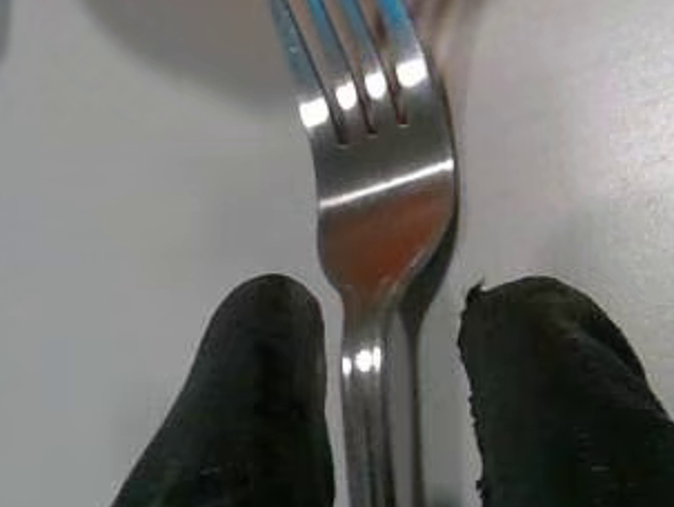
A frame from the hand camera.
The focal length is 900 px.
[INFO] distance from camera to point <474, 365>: 91 mm
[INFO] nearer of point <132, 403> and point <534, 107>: point <534, 107>
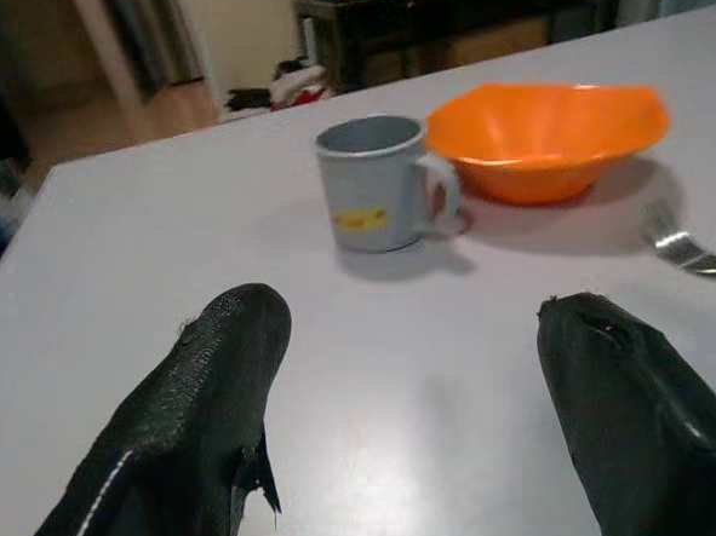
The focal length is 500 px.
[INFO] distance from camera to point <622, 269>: 302 mm
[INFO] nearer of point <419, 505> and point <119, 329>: point <419, 505>
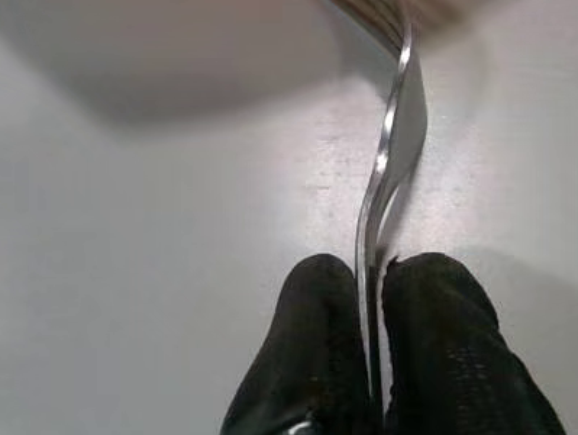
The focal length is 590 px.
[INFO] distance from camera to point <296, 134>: 122 mm
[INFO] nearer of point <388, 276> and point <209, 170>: point <388, 276>
